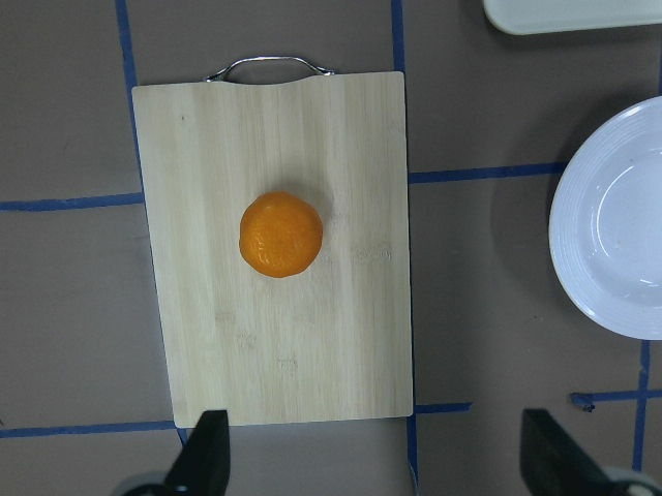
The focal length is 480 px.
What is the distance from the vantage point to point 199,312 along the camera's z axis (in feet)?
1.537

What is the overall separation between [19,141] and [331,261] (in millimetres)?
313

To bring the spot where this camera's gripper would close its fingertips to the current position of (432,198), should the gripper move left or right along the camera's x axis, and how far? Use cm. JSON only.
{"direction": "right", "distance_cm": 8.2}

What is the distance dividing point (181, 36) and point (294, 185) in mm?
165

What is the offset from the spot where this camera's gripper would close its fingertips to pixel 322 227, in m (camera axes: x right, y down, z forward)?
(-0.022, -0.077, 0.254)

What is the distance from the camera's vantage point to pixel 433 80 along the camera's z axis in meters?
0.434

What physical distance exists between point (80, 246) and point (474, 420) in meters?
0.433

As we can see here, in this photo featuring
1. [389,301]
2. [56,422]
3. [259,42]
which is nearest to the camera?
[259,42]

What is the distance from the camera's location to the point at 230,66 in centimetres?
43.1

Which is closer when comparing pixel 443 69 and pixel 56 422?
pixel 443 69

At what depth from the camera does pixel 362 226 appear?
453mm

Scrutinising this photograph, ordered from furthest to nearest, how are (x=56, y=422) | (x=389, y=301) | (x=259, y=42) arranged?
1. (x=56, y=422)
2. (x=389, y=301)
3. (x=259, y=42)

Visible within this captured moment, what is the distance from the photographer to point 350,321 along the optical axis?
471 millimetres

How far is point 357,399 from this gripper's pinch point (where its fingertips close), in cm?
33.8

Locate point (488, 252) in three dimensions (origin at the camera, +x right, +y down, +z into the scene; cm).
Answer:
(15.0, 0.3, 46.5)

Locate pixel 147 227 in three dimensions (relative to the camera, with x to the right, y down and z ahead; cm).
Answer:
(-17.9, -2.1, 46.2)

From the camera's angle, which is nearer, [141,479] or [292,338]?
[292,338]

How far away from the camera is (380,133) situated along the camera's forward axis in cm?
43.7

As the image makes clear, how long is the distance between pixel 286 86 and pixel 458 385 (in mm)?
339

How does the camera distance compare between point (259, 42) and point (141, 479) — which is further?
point (141, 479)

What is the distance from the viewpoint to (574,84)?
0.433m

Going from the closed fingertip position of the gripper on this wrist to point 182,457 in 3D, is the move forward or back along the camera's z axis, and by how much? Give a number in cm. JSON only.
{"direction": "back", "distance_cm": 4.2}

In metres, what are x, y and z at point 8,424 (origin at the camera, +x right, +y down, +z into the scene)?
(-0.343, 0.184, 0.503)

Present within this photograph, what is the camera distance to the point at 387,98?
43.1cm

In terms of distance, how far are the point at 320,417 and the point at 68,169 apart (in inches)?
13.50

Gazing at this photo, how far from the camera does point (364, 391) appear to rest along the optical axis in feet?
1.586

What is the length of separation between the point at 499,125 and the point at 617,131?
9.7 cm
